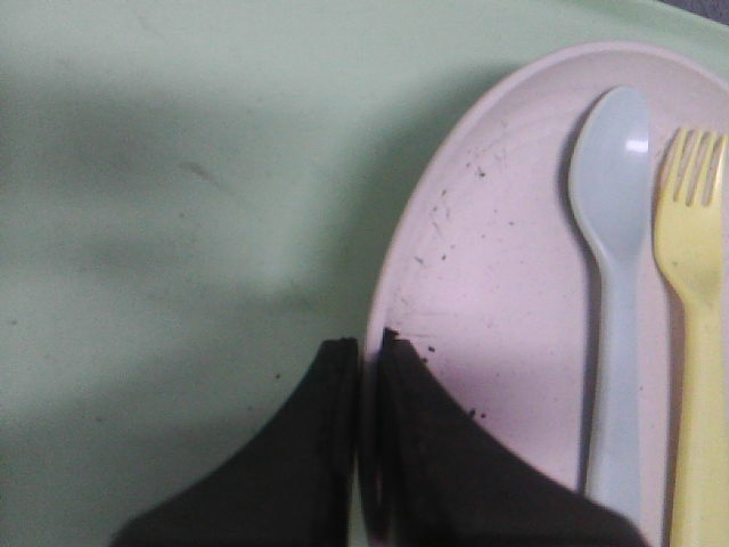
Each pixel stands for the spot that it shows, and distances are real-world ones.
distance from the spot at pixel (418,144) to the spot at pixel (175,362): 9.7 centimetres
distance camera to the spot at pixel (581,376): 17.4 centimetres
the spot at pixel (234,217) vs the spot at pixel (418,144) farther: the spot at pixel (418,144)
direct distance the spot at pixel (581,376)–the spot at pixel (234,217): 11.5 centimetres
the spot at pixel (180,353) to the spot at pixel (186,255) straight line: 2.4 centimetres
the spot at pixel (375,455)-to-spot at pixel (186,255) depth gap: 2.5 centimetres
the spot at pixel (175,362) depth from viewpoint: 13.3 centimetres
